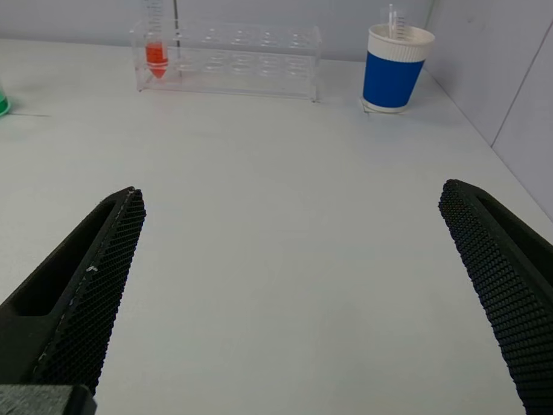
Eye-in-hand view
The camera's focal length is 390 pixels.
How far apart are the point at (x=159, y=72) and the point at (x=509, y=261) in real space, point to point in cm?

Around 50.6 cm, point to point.

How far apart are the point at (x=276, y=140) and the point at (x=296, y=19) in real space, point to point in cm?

Around 30.9 cm, point to point.

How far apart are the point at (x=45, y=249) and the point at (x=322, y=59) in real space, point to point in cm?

Around 54.1 cm, point to point.

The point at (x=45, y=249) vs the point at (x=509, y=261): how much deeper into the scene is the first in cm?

Close to 19.2 cm.

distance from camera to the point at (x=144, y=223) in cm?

I'd estimate 30.9 cm.

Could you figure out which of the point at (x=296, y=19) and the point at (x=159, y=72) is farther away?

Probably the point at (x=296, y=19).

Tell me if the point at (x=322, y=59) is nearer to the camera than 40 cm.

no

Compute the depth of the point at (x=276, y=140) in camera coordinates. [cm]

That's 43.4 cm.

